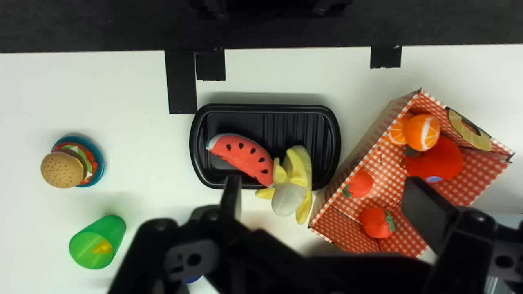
[request] For someone being photographed and looking back at this camera, is the box at x=491, y=163 on their right or left?
(a) right (b) left
[reply] b
[request] If the photo were rotated 180 degrees, which side would the box at x=491, y=163 end up on, left or right?
(a) right (b) left
[reply] b
